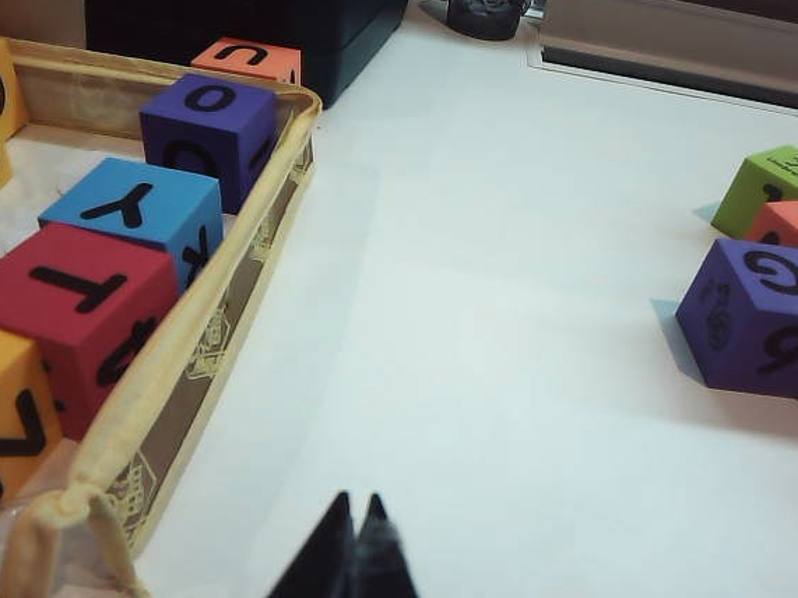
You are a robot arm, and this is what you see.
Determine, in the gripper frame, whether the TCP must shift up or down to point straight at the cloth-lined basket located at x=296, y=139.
Down.
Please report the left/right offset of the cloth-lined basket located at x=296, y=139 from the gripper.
6 centimeters to the left.
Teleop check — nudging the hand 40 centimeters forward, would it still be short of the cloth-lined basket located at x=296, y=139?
no
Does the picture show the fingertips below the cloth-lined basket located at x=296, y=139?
Yes.
